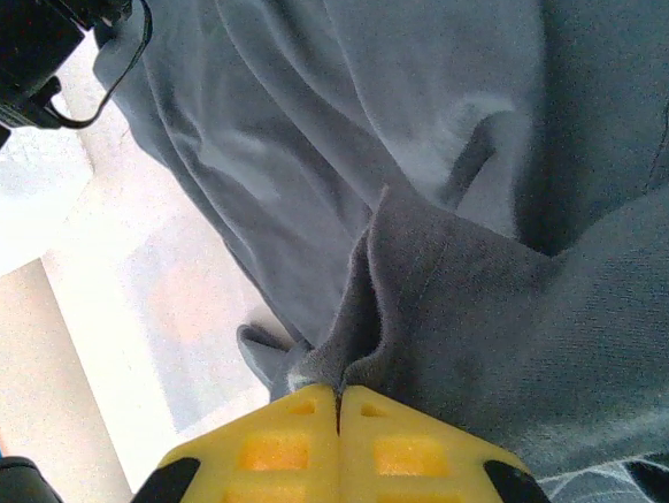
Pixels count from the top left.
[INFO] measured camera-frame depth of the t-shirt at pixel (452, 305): 0.121 m
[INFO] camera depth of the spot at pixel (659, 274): 0.112 m
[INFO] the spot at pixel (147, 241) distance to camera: 0.454 m
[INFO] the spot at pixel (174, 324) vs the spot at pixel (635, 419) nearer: The spot at pixel (635, 419)
